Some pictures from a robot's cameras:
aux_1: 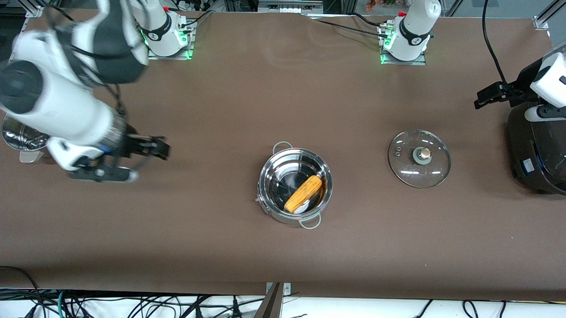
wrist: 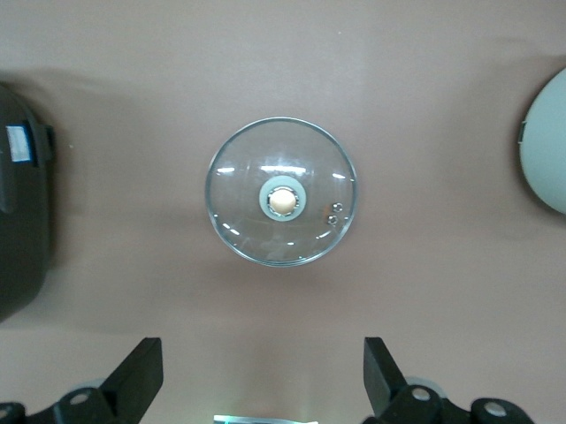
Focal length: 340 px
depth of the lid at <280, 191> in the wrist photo 486 millimetres, roughly.
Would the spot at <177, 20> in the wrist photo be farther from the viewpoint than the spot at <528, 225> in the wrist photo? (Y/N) N
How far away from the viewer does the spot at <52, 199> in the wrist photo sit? It's 538 millimetres away.
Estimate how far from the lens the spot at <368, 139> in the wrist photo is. I'd say 529 millimetres.
